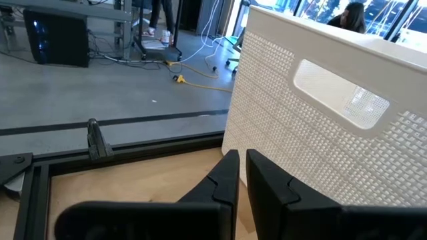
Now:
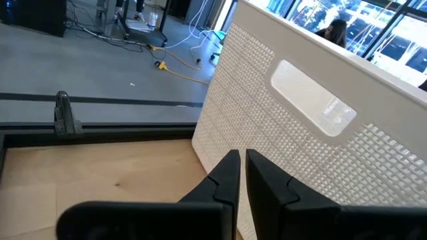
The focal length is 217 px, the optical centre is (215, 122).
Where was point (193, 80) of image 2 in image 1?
[211, 88]
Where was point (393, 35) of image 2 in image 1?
[419, 7]
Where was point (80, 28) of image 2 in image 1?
[102, 56]
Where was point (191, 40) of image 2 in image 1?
[205, 50]
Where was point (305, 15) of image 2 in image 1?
[317, 4]
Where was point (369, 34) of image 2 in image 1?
[391, 11]
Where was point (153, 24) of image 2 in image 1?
[167, 40]
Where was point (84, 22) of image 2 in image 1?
[104, 50]
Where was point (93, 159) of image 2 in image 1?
[126, 178]
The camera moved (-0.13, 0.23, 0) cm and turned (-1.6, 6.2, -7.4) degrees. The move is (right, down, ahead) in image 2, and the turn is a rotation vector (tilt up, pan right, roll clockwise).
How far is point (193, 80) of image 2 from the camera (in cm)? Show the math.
In image 1: (211, 88)
Lens distortion: small
Corrected for the turn = (211, 88) rotated by (1.6, -6.2, 7.4) degrees = (192, 80)
Disparity in x = 192 − 193 = -1 px, too small to triangulate
Estimated depth ≈ 240.6 cm
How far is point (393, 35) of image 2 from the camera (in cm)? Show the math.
In image 1: (419, 7)
Lens distortion: small
Corrected for the turn = (419, 7) rotated by (1.6, -6.2, 7.4) degrees = (393, 34)
Disparity in y = 34 − 35 = -1 px, too small to triangulate
Estimated depth ≈ 266.1 cm
